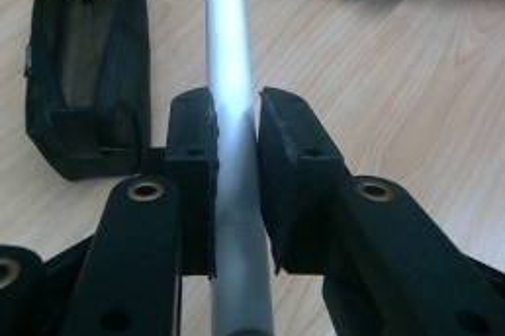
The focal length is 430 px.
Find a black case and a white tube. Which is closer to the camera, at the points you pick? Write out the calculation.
Black case: pixel (87, 57), depth ≈ 33.8 cm
White tube: pixel (239, 284), depth ≈ 8.6 cm
Comparison: 8.6 < 33.8
Closer to the camera: white tube
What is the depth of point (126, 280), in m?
0.054
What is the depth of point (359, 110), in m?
0.291
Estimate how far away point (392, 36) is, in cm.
33.4
